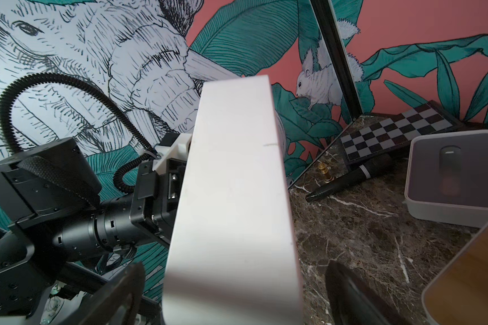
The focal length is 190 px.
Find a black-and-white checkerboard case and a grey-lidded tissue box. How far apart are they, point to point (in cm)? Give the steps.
Black-and-white checkerboard case: at (388, 135), depth ≈ 52.5 cm
Grey-lidded tissue box: at (454, 187), depth ≈ 35.7 cm
Offset across the image ≈ 11.5 cm
Depth offset = 52.5 - 35.7 = 16.8 cm
Total distance = √(offset across the image² + depth offset²) = √(11.5² + 16.8²) = 20.4 cm
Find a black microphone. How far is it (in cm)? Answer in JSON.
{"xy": [375, 167], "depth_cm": 49.0}
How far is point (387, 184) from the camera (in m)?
0.48
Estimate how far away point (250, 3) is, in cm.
49.1
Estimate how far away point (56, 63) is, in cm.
38.7
